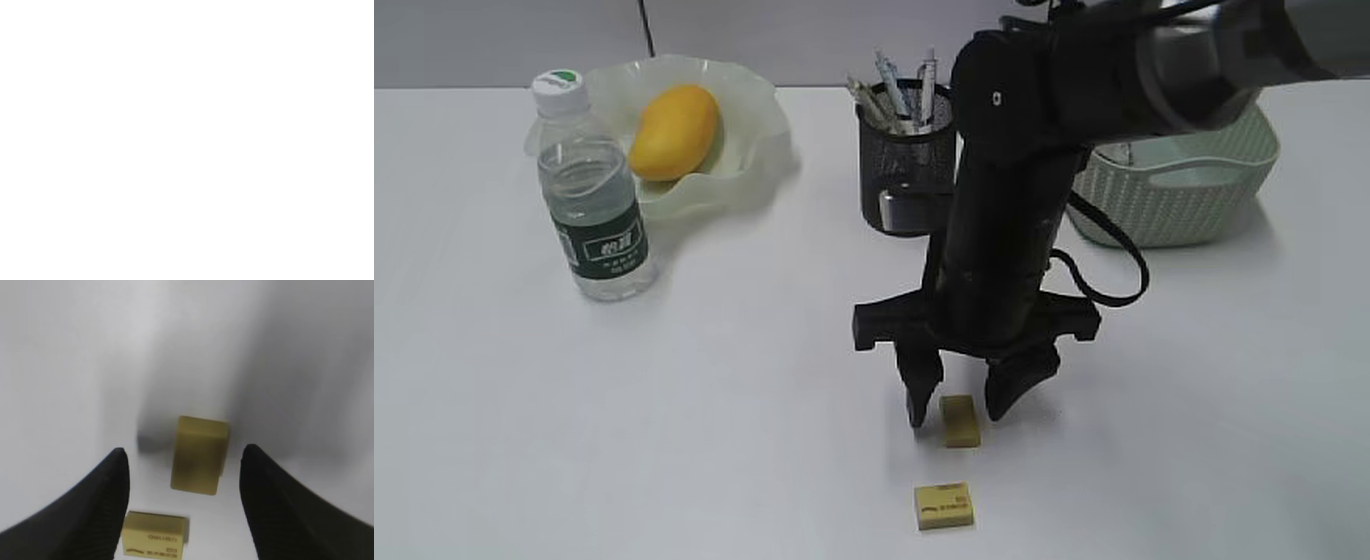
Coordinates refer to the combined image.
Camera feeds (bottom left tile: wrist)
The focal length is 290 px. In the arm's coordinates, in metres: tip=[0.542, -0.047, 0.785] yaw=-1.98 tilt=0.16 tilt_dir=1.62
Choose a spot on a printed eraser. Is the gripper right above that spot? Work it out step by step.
Printed eraser: at (156, 535)
Spot straight below the gripper: (186, 467)
Error right in the image: about -0.015 m
Error up in the image: about -0.047 m
Image right, in the arm's axes = (cos(yaw), sin(yaw)) = (cos(-1.98), sin(-1.98)) = (-0.398, -0.917)
Image up, in the arm's axes = (-sin(yaw), cos(yaw)) = (0.917, -0.398)
Move = error right * image right + error up * image up = -0.015 * (-0.398, -0.917) + (-0.047) * (0.917, -0.398) = (-0.037, 0.032) m
Goal = tip + move = (0.542, -0.047) + (-0.037, 0.032) = (0.505, -0.015) m
Distance to move = sqrt((-0.037)^2 + 0.032^2) = 0.049 m
Lined up (within 0.02 m)? 0.049 >= 0.02, so no
